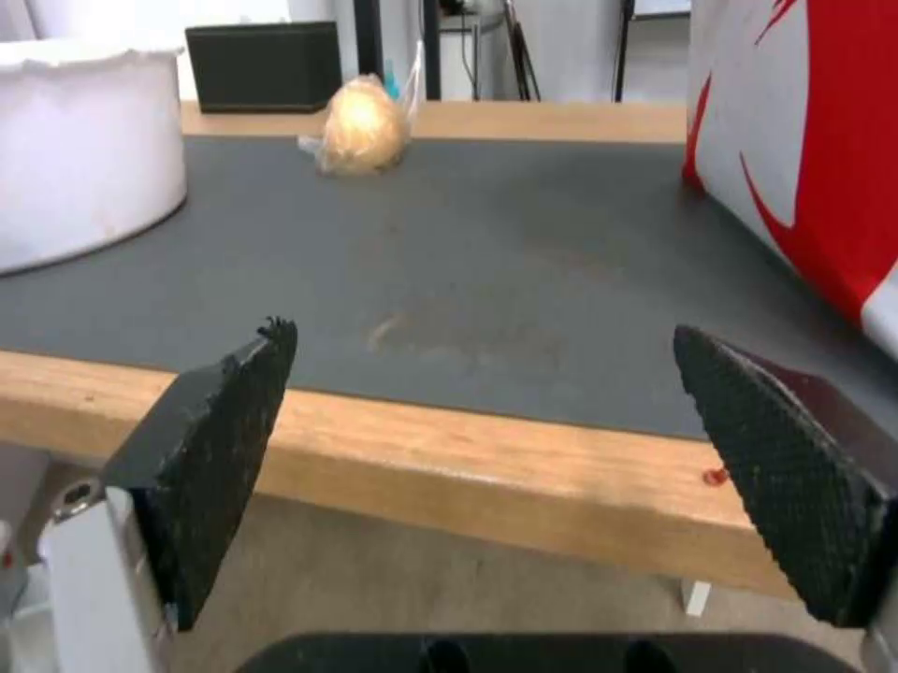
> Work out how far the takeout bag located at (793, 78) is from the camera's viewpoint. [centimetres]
~20.2 cm
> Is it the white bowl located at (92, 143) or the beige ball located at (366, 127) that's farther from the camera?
the beige ball
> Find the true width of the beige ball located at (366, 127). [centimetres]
~7.8 cm
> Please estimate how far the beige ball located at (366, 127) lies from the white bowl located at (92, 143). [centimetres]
~20.9 cm
